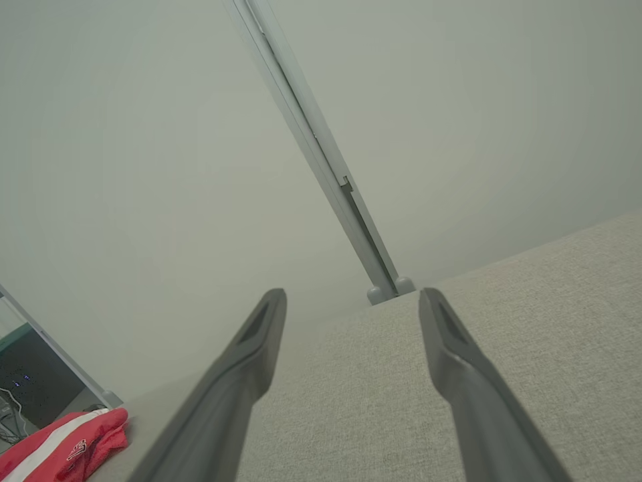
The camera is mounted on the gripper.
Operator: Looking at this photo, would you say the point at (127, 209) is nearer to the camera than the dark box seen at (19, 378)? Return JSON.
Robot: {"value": true}
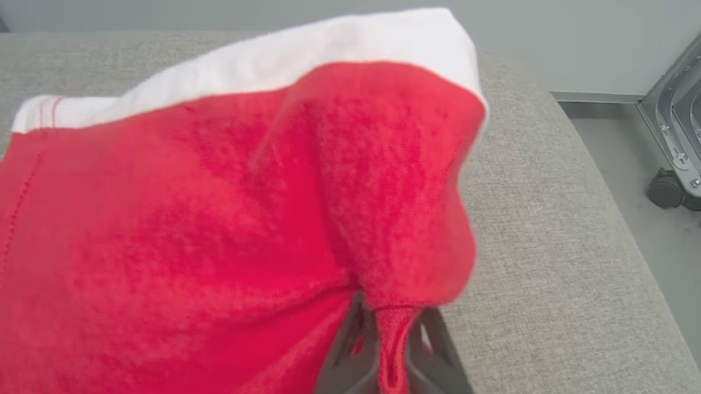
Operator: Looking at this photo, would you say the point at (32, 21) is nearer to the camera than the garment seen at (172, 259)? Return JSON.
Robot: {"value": false}
